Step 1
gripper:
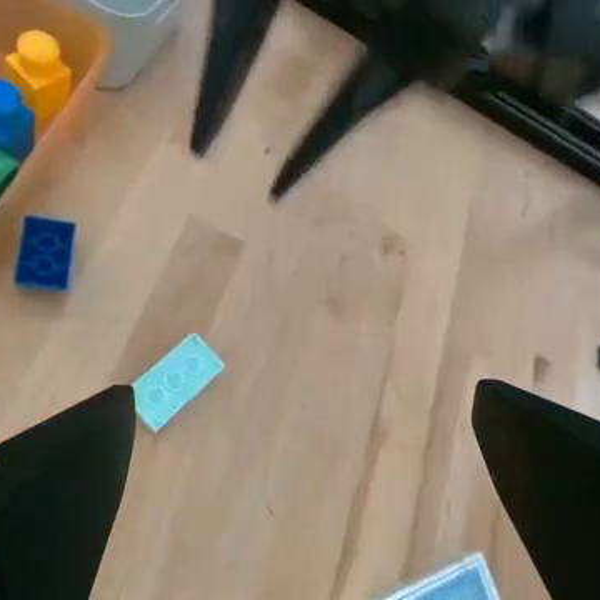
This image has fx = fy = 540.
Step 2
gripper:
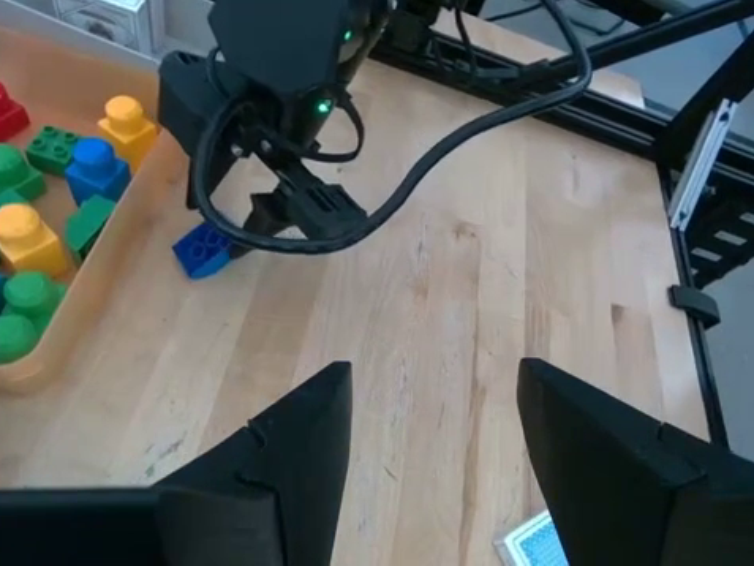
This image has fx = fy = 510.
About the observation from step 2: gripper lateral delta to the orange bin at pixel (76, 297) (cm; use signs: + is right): -20
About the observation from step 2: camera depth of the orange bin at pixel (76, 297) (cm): 31
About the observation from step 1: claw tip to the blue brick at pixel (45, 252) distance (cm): 27
